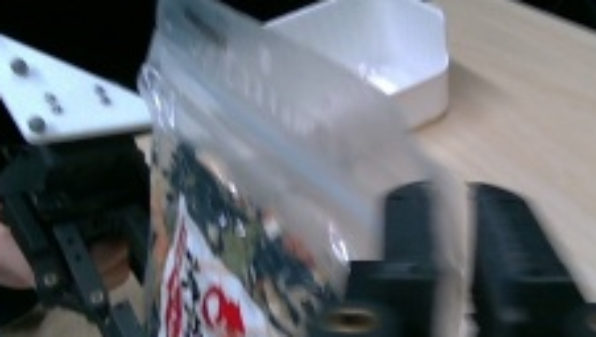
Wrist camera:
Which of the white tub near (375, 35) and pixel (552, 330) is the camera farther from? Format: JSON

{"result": "white tub near (375, 35)"}

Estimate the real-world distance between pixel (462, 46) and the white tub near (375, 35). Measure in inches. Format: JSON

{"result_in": 3.8}

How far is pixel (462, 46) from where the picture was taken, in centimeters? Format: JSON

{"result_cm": 60.7}

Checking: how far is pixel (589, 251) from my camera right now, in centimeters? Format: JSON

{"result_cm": 34.0}

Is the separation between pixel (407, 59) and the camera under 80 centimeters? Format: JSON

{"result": true}

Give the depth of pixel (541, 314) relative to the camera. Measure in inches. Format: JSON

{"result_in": 2.7}

